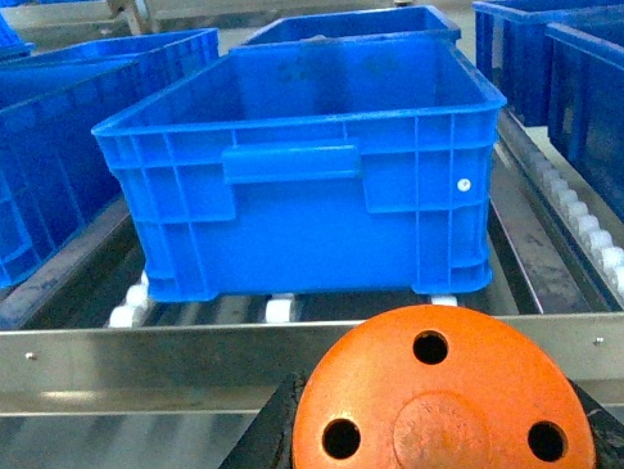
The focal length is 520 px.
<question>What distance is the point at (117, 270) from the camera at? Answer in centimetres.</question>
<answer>It's about 63.8 cm away.</answer>
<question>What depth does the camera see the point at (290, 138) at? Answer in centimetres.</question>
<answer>It's 39.5 cm away.</answer>
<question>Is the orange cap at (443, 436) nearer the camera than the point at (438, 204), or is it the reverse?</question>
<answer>The orange cap at (443, 436) is in front.</answer>
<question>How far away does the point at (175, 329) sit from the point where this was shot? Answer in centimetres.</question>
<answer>Roughly 41.7 cm.</answer>
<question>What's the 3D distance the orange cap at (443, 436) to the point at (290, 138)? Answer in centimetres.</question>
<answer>~34.4 cm</answer>
